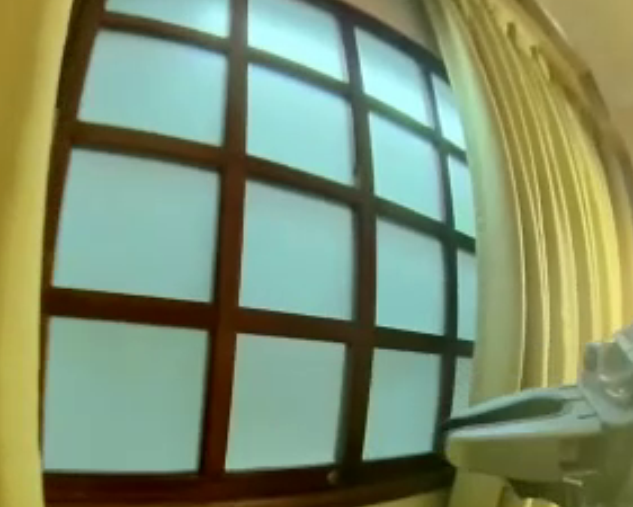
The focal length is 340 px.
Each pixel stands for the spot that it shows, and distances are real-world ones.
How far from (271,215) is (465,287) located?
0.55 meters

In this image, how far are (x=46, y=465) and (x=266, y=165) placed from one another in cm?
57.9

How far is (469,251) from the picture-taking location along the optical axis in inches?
36.23

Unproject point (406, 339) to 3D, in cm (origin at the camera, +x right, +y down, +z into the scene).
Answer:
(19.0, 16.7, 71.3)

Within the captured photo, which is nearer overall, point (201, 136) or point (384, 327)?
point (201, 136)

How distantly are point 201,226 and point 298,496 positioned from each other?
46.7cm

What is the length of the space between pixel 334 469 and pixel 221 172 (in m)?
0.55

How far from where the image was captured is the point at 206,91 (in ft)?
1.87

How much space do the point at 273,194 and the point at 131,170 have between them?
9.19 inches

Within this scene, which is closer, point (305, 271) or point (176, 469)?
point (176, 469)

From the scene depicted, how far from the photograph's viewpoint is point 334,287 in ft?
2.06

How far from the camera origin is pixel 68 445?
308mm

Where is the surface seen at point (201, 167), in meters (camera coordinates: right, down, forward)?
(-0.170, -0.140, 0.526)

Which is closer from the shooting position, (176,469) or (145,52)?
(176,469)

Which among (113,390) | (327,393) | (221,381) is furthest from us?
(327,393)

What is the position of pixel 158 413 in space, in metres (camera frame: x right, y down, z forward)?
(-0.209, 0.215, 0.392)

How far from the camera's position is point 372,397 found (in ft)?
2.08

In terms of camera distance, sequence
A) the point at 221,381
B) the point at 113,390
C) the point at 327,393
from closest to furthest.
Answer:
the point at 113,390 → the point at 221,381 → the point at 327,393

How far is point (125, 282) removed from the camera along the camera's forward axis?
1.352ft

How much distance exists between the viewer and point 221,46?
615 mm

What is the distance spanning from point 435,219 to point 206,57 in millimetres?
590

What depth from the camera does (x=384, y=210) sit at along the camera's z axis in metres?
0.75

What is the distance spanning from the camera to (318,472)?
0.52 metres
